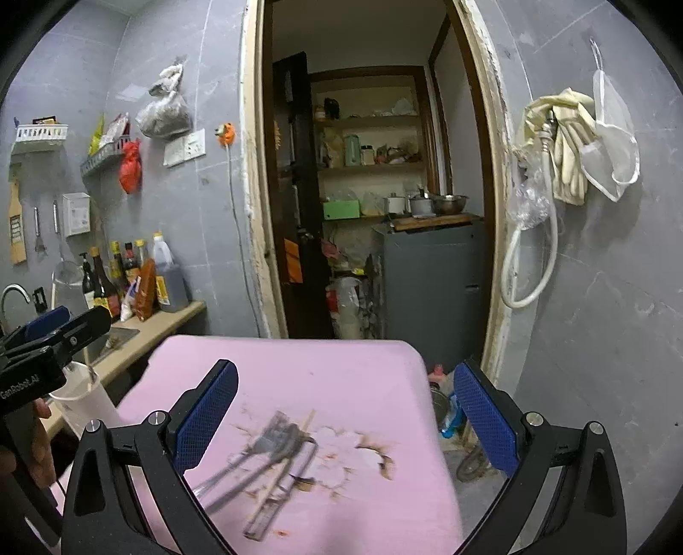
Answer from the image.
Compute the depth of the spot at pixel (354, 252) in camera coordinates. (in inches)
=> 77.4 in
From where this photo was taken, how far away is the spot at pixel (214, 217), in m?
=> 0.696 m
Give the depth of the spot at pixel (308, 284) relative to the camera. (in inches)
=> 61.1 in
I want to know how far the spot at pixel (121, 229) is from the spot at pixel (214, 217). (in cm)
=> 49.1 cm
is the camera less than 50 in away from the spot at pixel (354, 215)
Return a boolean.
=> false
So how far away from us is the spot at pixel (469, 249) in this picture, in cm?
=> 102.6 cm
